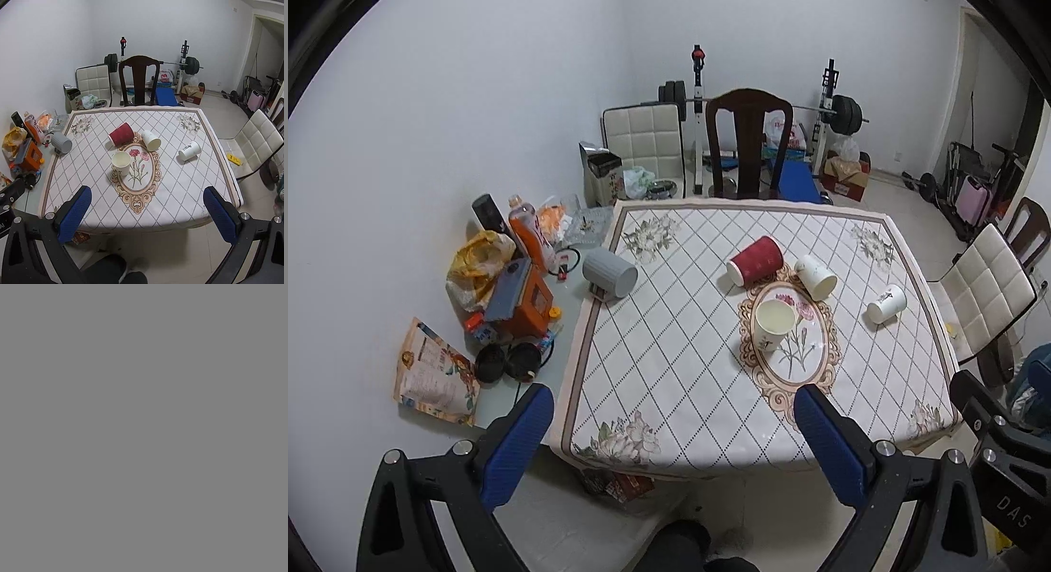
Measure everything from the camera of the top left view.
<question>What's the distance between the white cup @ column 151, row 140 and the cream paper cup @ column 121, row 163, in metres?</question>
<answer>About 0.173 metres.</answer>
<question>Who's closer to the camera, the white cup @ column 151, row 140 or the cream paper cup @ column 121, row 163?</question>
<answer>The cream paper cup.</answer>
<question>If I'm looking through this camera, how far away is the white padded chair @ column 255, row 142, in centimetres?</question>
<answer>About 83.8 centimetres.</answer>
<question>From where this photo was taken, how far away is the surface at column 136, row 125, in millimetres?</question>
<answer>About 749 millimetres.</answer>
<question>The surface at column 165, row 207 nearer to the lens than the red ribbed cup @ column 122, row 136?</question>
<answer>Yes.</answer>
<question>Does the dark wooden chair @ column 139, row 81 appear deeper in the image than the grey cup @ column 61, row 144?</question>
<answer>Yes.</answer>
